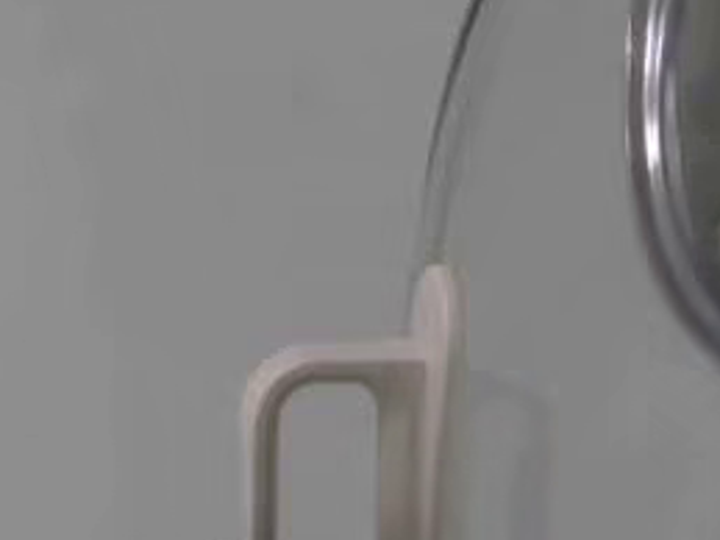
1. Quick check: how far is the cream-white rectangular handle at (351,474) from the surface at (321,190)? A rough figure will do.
0.17 meters
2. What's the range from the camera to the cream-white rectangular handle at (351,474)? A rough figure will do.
0.54 meters
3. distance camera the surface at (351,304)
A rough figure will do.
0.53 meters
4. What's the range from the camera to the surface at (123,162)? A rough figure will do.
0.49 meters
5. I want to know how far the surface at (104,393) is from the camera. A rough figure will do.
0.50 meters
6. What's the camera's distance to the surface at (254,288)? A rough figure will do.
0.52 meters
